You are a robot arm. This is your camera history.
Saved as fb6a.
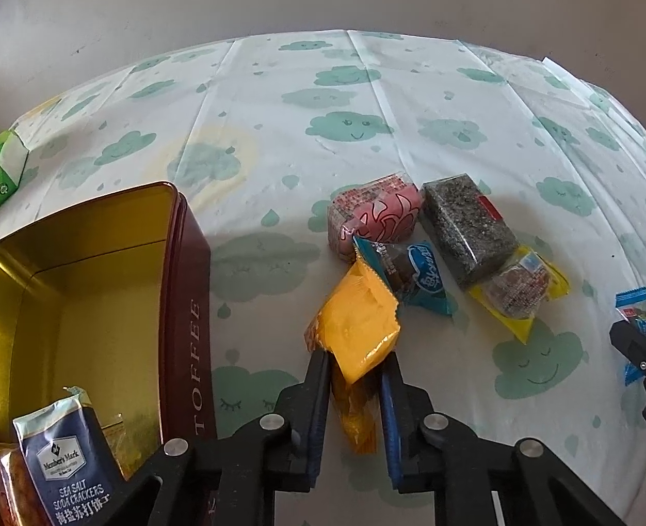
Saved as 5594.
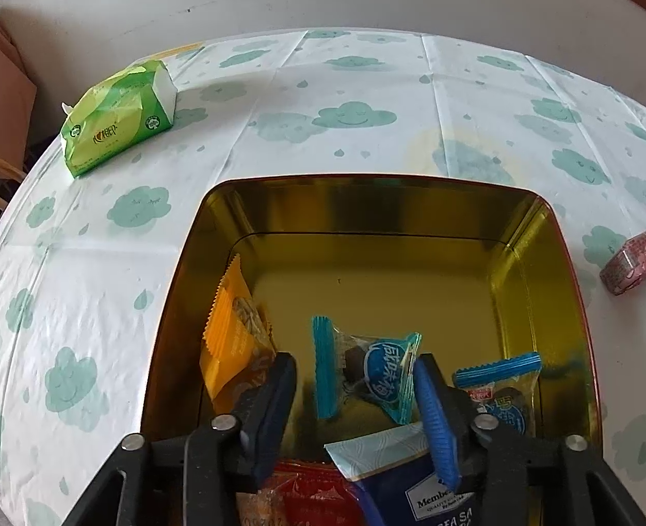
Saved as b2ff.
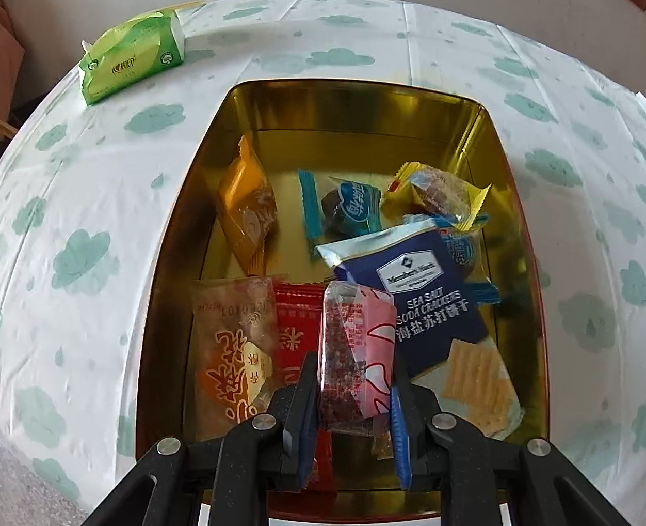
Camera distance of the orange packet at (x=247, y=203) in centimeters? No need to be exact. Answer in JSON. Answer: {"result_cm": 16}
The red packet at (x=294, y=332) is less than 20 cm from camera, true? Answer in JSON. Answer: {"result": true}
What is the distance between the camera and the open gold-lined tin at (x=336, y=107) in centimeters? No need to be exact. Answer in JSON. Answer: {"result_cm": 20}
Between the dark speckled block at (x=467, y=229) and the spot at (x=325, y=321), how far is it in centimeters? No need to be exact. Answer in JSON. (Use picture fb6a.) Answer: {"result_cm": 9}
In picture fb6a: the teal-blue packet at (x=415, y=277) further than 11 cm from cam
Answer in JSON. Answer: {"result": true}
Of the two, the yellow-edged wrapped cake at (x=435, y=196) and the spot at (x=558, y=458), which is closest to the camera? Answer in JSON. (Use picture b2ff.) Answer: {"result": "spot at (x=558, y=458)"}
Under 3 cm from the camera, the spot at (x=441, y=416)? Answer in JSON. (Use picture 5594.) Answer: {"result": false}
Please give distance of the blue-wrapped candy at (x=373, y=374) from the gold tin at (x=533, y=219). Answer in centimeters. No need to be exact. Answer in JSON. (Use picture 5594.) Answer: {"result_cm": 11}
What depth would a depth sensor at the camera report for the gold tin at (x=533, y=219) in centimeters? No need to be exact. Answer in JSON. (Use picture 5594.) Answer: {"result_cm": 14}
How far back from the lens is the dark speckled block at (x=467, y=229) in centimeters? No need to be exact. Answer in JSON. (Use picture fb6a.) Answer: {"result_cm": 15}
